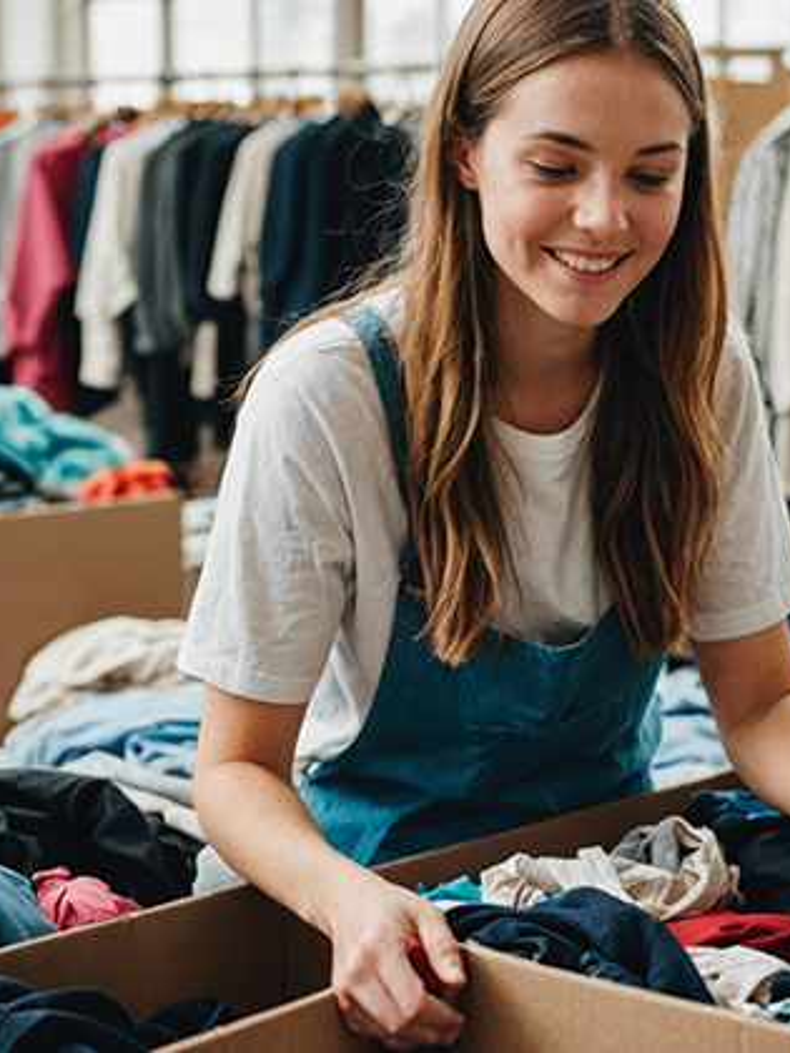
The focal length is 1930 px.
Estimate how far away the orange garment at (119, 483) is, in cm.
338.9
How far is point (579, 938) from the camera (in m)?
1.354
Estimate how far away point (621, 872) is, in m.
1.589
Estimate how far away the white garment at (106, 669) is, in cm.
291.2
